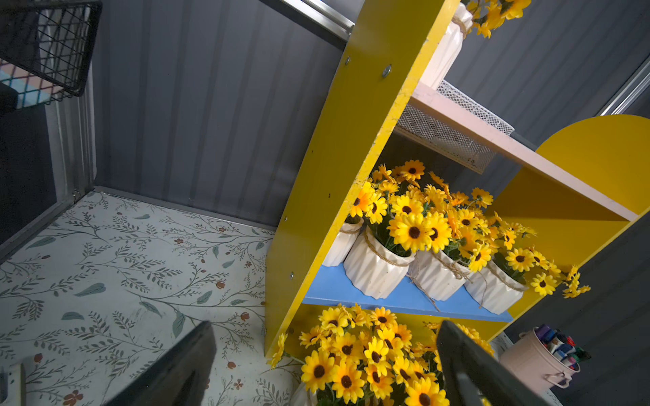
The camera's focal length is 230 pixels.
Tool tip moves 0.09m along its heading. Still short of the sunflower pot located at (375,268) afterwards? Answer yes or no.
Yes.

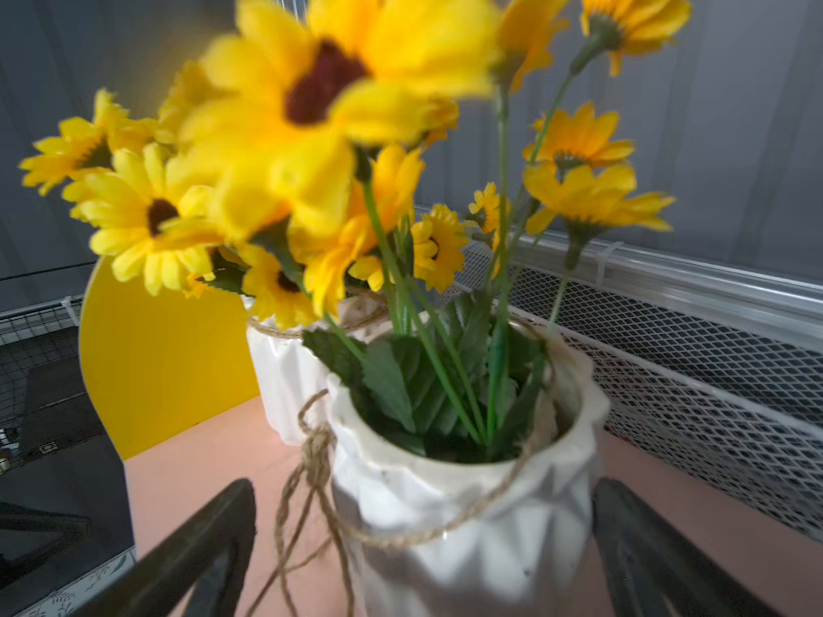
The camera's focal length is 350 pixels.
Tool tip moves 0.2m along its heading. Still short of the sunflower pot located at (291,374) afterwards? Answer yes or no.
No.

